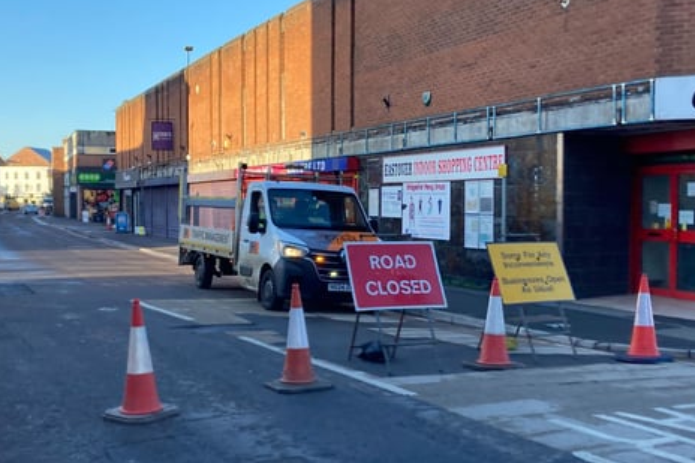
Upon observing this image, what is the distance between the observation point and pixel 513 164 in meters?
17.9

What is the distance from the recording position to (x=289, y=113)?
100 ft

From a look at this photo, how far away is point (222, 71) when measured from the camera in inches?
1512

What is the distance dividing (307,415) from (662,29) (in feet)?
33.3

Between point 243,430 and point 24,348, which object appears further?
point 24,348

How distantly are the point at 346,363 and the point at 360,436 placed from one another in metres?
3.20

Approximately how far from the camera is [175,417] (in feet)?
24.0

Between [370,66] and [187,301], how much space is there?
1009 cm

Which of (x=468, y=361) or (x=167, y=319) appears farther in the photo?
(x=167, y=319)

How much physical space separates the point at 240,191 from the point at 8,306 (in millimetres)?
4689

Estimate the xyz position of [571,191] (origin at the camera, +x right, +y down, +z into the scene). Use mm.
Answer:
(4158, -752, 16587)

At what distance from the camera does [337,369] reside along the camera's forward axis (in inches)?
378

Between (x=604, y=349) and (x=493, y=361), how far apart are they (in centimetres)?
275

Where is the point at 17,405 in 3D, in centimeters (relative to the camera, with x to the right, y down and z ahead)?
(-300, 158, 777)

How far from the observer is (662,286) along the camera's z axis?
1693 cm

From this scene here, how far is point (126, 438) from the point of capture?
6.69 m

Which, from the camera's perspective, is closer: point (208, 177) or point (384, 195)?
point (208, 177)

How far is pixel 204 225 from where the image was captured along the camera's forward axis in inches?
733

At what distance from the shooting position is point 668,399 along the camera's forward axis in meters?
8.47

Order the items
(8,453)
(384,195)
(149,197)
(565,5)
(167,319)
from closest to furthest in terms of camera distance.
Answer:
(8,453), (167,319), (565,5), (384,195), (149,197)

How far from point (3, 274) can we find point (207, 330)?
446 inches

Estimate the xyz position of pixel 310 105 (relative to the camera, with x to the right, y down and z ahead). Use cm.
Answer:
(-120, -408, 2842)

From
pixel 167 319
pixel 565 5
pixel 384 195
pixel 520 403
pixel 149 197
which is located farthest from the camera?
pixel 149 197
